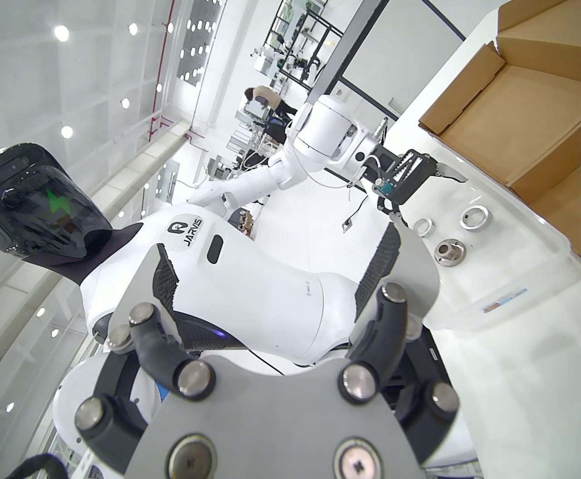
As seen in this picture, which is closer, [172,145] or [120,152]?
[120,152]

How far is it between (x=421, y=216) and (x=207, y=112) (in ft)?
16.716

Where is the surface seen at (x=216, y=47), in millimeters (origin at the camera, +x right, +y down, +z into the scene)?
(-1176, -3507, 3974)

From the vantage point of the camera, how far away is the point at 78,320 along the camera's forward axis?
3912 mm

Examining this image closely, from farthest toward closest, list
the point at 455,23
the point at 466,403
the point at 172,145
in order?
1. the point at 172,145
2. the point at 455,23
3. the point at 466,403

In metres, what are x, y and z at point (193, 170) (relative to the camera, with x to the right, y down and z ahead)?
(-2.039, -1.463, 5.156)

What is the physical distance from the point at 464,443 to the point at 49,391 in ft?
19.686

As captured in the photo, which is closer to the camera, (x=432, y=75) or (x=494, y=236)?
(x=494, y=236)

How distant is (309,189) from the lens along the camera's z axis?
3.309 meters

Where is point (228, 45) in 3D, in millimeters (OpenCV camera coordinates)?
(-956, -3538, 3948)

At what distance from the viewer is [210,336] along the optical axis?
0.375m

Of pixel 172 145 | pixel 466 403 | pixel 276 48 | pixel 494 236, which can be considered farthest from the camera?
pixel 172 145

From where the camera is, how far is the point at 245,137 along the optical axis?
167.63 inches

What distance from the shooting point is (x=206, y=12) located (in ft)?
12.502

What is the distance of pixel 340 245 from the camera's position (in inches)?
75.87

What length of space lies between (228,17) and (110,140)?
314.8cm

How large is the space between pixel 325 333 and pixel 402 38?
1.055m

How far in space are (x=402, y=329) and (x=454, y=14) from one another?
121.4 centimetres

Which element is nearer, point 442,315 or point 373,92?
point 442,315

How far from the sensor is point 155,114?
174.91 inches

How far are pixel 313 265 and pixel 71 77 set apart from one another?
13.596ft

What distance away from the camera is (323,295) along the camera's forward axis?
1.624 ft

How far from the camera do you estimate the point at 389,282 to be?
77mm
